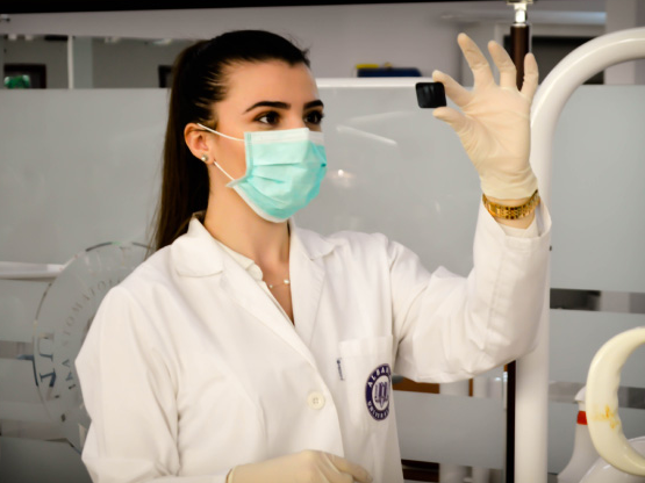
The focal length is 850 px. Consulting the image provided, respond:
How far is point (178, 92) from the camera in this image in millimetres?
1451

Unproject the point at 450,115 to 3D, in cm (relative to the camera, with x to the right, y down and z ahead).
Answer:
(16, -16, 108)

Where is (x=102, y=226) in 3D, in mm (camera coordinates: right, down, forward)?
(-526, -35, 2027)

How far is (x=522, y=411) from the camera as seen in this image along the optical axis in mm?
1392

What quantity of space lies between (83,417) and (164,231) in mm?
765

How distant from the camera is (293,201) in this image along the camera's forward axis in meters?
1.36

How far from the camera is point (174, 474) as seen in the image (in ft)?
4.09

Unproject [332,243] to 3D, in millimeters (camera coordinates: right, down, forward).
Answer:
(18, 3, 1481)

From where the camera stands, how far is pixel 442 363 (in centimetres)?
139

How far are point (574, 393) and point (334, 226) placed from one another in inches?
24.4

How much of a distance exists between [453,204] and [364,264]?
1.36 ft

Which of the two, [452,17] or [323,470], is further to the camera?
[452,17]

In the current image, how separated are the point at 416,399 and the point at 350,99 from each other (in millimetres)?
667

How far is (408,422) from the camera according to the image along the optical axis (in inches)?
72.7

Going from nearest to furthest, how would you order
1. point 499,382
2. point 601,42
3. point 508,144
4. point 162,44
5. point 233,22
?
1. point 508,144
2. point 601,42
3. point 499,382
4. point 162,44
5. point 233,22

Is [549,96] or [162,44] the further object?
[162,44]

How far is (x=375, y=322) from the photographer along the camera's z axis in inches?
54.8

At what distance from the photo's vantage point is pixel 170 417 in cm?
124

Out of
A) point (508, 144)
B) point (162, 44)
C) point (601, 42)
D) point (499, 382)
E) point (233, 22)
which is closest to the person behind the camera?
point (508, 144)

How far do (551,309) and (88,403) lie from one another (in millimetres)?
966

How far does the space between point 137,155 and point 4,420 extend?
76 centimetres

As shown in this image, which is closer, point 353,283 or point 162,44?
point 353,283

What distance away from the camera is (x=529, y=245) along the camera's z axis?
1.17 m
